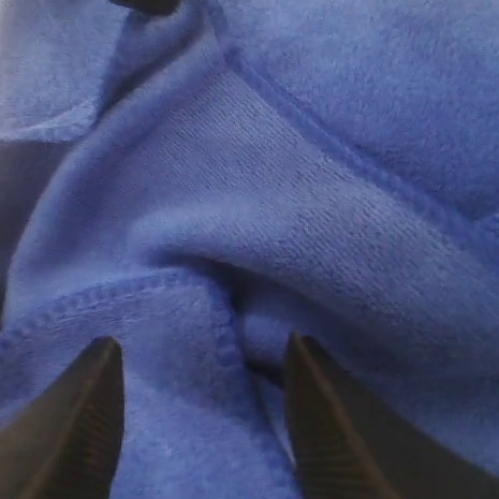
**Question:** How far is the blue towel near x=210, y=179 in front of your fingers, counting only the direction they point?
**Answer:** roughly 4.2 cm

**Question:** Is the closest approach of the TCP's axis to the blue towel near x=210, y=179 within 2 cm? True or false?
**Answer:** false

